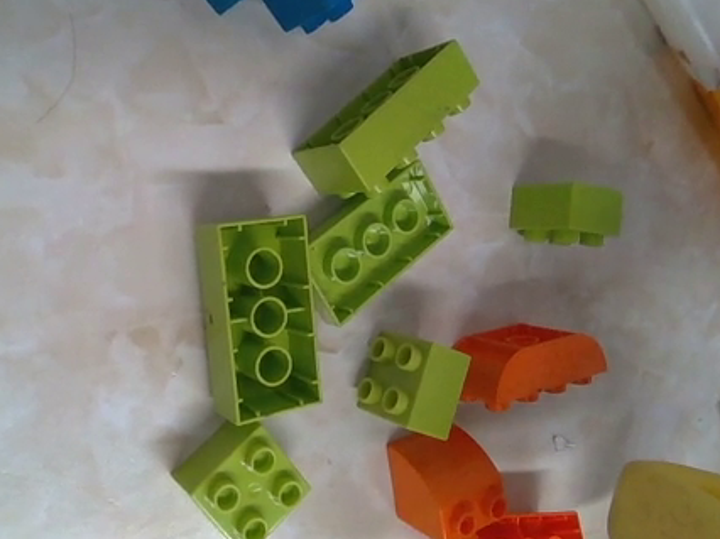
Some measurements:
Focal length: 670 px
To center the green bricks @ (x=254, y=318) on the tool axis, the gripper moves 9 mm to the left and 46 mm down.
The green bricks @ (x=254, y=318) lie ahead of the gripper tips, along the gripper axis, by 119 mm.
